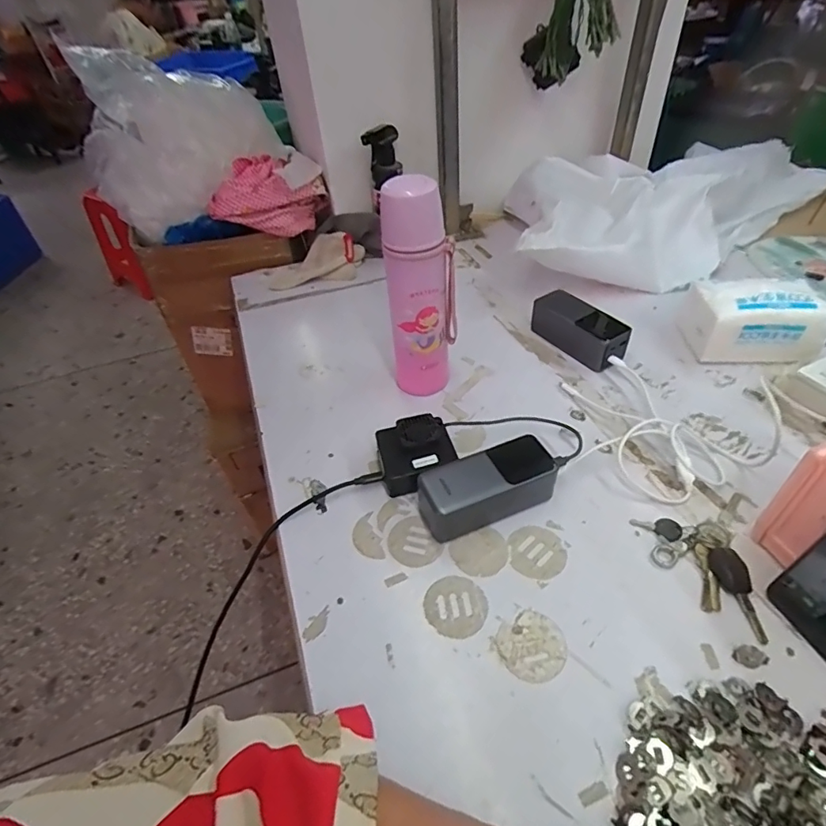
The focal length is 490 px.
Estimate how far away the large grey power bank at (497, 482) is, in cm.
48.4
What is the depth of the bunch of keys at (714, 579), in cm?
42.9
